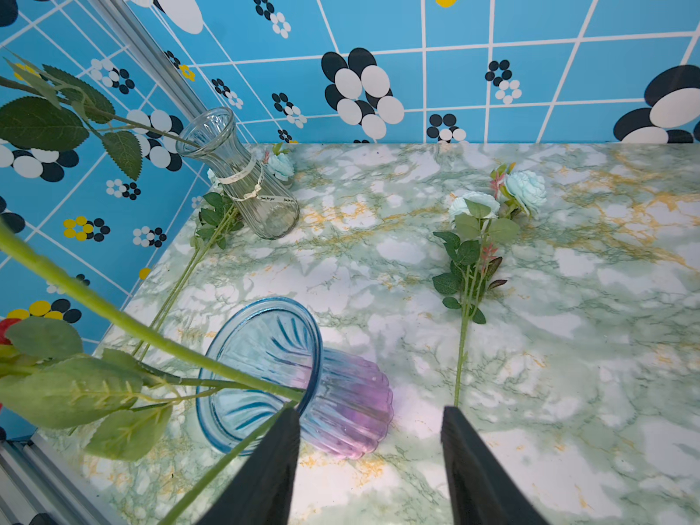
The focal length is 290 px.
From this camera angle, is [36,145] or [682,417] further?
[682,417]

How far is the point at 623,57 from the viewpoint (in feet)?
1.202

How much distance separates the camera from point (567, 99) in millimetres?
436

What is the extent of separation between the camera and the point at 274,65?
0.586 metres

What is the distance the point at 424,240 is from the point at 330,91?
347 millimetres

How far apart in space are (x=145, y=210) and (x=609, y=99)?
0.933 metres

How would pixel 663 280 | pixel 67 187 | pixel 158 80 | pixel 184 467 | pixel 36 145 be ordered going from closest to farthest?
pixel 36 145, pixel 663 280, pixel 184 467, pixel 67 187, pixel 158 80

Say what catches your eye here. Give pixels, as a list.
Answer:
- blue-and-purple vase [272,377]
- clear glass vase [239,178]

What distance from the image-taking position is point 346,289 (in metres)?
0.480

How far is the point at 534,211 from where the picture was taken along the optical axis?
40.5 centimetres

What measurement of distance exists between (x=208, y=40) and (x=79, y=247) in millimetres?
475

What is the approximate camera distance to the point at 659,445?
27.9 cm

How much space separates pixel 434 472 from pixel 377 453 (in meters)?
0.067

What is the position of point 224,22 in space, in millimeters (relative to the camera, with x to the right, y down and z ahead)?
(-236, -421, 553)

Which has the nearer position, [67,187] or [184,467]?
[184,467]

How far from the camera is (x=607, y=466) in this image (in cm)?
28.5

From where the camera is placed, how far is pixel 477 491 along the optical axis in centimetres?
6.6

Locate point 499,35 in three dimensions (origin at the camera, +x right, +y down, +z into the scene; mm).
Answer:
(212, -301, 402)
